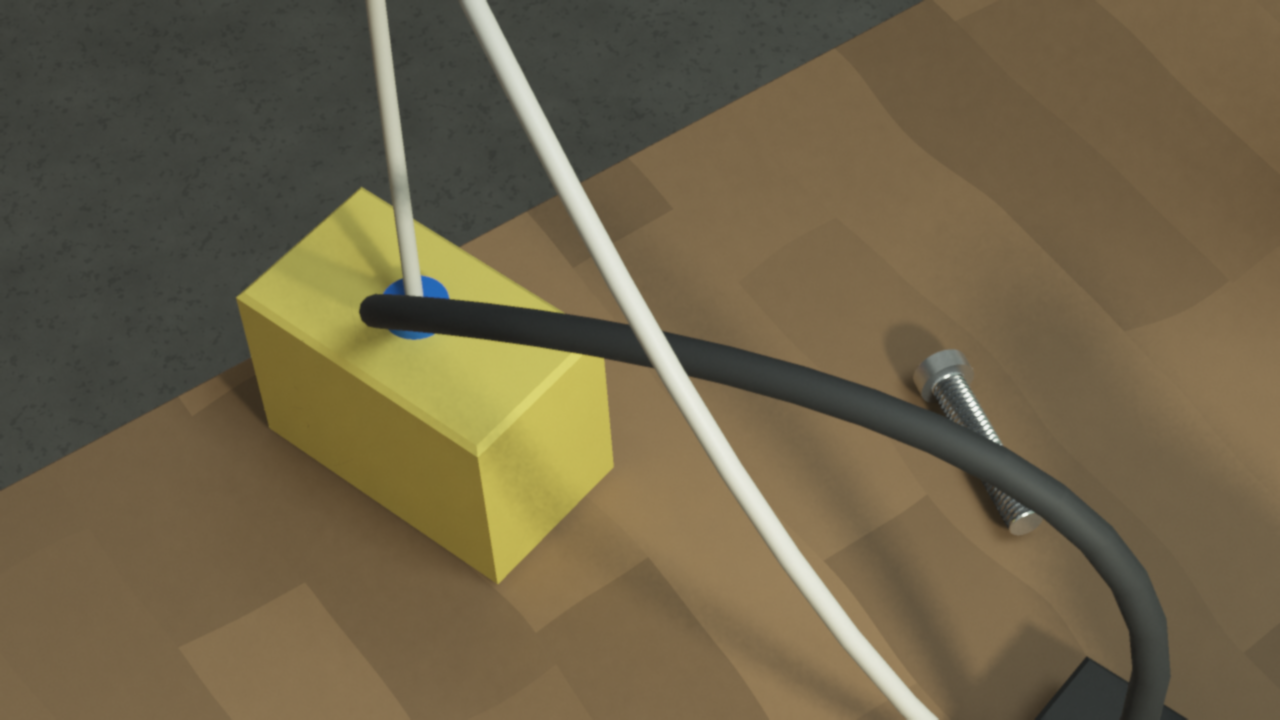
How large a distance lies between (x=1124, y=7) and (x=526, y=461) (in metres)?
0.316

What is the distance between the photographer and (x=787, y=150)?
956 millimetres

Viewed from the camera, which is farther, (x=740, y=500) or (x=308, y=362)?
(x=308, y=362)

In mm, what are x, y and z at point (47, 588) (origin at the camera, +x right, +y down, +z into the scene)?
(-187, 72, 856)

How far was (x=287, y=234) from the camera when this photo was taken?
2110 millimetres

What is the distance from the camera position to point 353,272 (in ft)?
2.744

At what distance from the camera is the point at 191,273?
6.856 ft

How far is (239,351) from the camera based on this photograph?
2.040 metres

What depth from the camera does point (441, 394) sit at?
0.806 meters

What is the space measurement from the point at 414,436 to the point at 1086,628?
0.701 ft

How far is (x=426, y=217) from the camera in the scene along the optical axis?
2114mm

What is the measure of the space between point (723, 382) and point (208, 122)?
5.164ft

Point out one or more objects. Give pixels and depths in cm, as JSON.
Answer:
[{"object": "bolt", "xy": [963, 406], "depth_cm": 86.6}]

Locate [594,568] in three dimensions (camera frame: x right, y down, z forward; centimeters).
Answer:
(-1.4, 6.6, 85.2)

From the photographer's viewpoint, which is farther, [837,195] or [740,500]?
[837,195]

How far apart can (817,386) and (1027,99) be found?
337 millimetres

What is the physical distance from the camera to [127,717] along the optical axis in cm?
82.6
